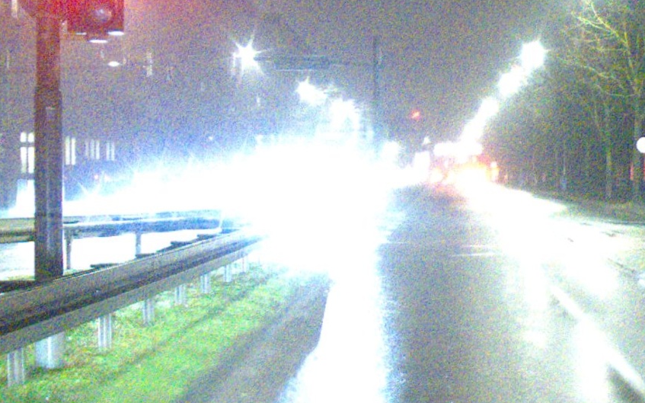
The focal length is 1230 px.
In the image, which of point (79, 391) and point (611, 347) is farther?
point (611, 347)

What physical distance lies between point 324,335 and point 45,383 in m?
4.71

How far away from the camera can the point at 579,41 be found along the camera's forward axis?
56.1 metres

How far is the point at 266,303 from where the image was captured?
1322cm

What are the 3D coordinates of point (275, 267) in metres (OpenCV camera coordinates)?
(-0.65, 0.88, 17.56)

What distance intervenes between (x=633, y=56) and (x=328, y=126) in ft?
68.7

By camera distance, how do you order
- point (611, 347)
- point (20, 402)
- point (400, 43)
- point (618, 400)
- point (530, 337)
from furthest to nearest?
point (400, 43) > point (530, 337) > point (611, 347) > point (618, 400) > point (20, 402)

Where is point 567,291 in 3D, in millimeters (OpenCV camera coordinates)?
(3289, 1161, 16346)

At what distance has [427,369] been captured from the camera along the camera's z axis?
10222 mm

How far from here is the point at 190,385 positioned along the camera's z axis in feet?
27.7

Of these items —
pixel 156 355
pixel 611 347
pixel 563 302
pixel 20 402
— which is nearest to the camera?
pixel 20 402

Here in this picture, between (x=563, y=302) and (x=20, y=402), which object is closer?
(x=20, y=402)

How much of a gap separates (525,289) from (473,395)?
8001 millimetres

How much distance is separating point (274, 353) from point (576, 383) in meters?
2.85

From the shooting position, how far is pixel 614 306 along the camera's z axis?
47.5 feet

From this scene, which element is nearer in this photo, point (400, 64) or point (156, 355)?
point (156, 355)

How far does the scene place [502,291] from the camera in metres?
16.6

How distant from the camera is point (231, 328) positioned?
11145 mm

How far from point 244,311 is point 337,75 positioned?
30.4 meters

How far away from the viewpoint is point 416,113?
138 feet

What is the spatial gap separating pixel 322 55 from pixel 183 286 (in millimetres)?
34014

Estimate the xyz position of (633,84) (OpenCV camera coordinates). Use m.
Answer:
(14.93, -5.34, 57.93)

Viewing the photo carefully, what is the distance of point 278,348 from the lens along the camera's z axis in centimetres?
1121
